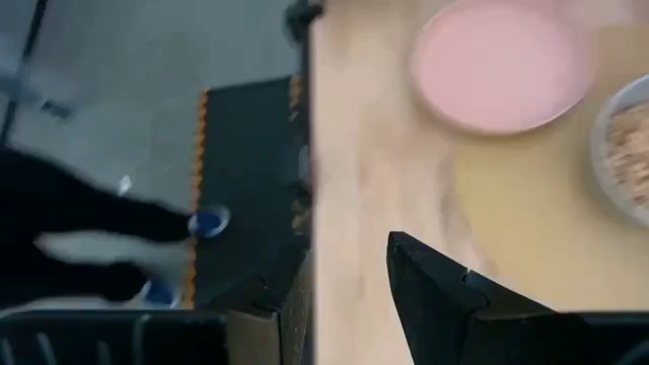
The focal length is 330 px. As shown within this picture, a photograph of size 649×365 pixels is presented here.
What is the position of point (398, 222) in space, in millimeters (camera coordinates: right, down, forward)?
(90, 45, 385)

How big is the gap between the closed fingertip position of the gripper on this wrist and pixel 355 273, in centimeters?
28.5

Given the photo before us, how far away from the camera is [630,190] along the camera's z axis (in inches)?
12.08

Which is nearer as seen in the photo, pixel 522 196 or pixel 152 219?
pixel 522 196

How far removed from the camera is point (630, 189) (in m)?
0.307

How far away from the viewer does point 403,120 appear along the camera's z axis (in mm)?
417

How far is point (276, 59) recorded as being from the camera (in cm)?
156.3

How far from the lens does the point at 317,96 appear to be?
450 millimetres

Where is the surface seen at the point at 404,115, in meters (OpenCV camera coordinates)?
(0.105, -0.088, 0.418)

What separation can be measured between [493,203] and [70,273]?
1058mm

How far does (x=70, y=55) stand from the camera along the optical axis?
73.23 inches

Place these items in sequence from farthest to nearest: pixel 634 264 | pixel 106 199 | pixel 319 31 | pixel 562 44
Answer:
1. pixel 106 199
2. pixel 319 31
3. pixel 562 44
4. pixel 634 264

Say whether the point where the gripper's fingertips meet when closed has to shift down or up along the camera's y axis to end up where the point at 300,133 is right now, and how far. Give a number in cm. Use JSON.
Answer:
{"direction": "up", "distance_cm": 8.4}

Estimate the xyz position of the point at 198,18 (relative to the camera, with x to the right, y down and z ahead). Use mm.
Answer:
(-653, -879, 1734)

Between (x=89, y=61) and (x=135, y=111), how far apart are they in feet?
1.647

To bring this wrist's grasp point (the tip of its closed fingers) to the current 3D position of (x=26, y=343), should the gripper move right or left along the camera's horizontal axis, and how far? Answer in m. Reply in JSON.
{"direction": "left", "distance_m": 0.043}

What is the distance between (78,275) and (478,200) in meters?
1.056

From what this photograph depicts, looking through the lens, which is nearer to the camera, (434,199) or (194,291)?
(434,199)

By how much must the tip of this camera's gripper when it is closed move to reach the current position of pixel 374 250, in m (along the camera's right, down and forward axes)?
(0.051, 0.059, 0.273)

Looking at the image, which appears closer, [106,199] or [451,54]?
[451,54]

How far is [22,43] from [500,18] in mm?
2605

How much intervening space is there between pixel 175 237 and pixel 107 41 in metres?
1.346

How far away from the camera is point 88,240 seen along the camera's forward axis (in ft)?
4.649

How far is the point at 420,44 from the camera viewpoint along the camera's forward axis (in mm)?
438

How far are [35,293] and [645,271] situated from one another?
1.163 metres

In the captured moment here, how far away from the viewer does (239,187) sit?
1.354 m

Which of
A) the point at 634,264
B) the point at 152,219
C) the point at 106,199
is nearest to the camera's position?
the point at 634,264
